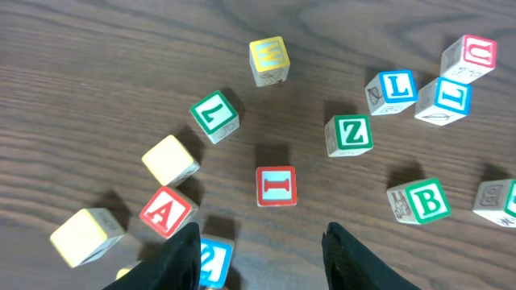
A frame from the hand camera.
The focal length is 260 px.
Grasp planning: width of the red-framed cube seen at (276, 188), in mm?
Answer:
Somewhere near 31 mm.
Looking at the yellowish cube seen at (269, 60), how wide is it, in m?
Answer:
The yellowish cube seen at (269, 60): about 0.033 m.
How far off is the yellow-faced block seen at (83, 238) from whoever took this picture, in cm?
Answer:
That's 19.0 cm.
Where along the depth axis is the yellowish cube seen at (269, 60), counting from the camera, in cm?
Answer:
22.8 cm from the camera.
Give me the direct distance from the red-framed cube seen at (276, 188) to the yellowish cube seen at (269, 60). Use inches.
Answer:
I get 4.3 in.
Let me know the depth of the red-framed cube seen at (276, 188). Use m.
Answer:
0.203 m, roughly.
